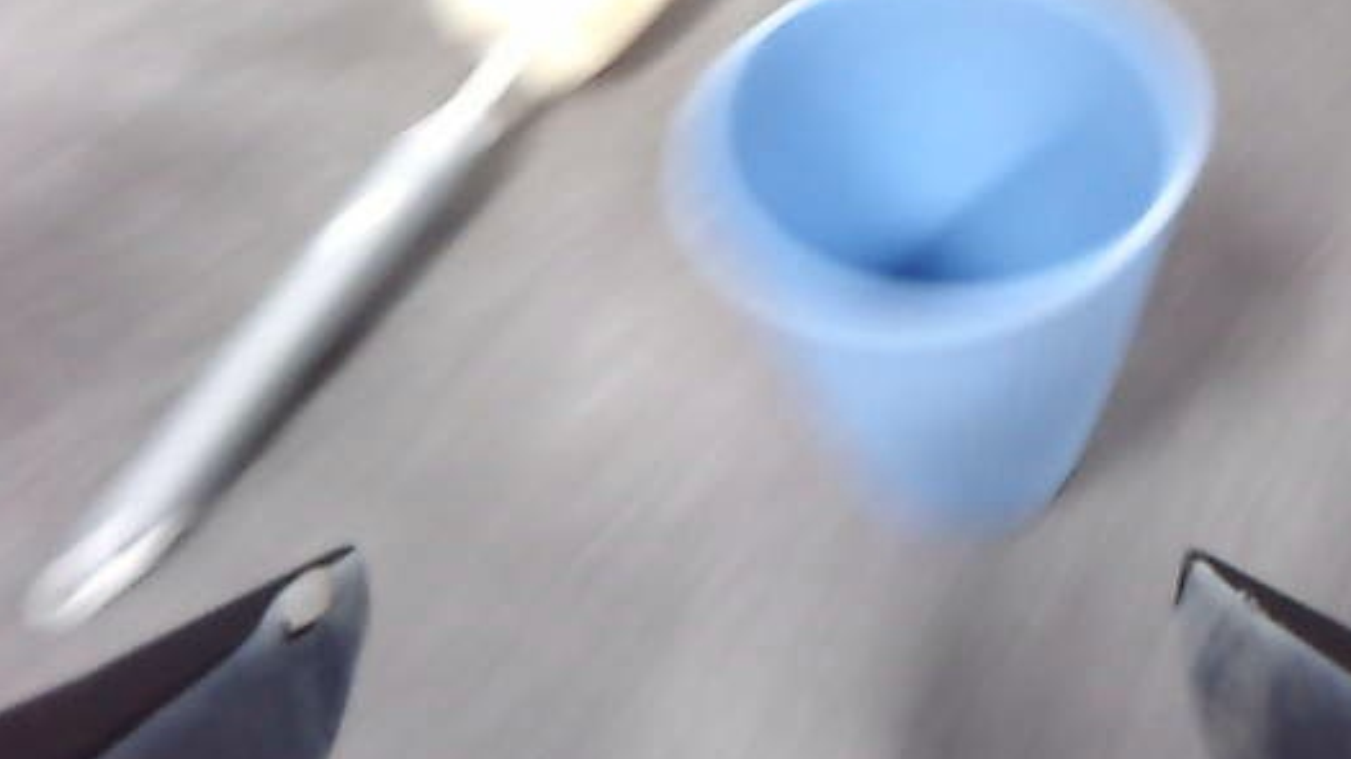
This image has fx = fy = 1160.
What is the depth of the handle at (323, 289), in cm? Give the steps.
Physical size: about 19.7 cm
Edges: (52, 624), (513, 57)
Size in the image = sqrt((513 - 52)^2 + (624 - 57)^2) = 731 px
Distance from the camera = focal length * physical size / size in the image = 1160 * 19.7 / 731 = 31.3 cm
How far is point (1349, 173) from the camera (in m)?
0.305
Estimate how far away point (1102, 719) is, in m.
0.240
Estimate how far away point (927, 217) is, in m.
0.259
